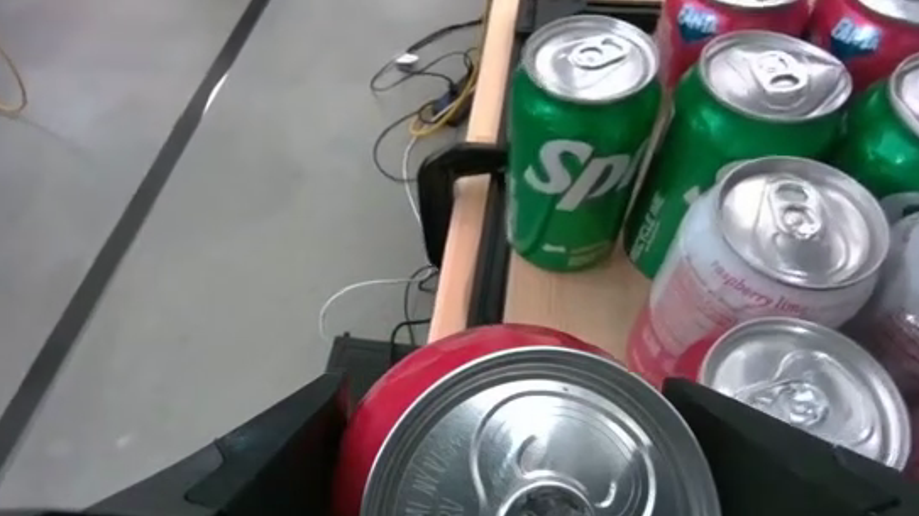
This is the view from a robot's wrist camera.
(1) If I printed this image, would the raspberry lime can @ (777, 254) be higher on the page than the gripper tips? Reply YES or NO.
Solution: YES
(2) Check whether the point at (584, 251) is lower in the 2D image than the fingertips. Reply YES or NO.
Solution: NO
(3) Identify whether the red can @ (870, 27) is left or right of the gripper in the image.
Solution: Right
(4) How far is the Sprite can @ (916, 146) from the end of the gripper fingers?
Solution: 193 millimeters
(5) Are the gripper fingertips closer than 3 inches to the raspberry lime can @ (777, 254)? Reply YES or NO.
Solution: NO
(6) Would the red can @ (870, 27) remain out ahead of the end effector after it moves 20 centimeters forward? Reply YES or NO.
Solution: NO
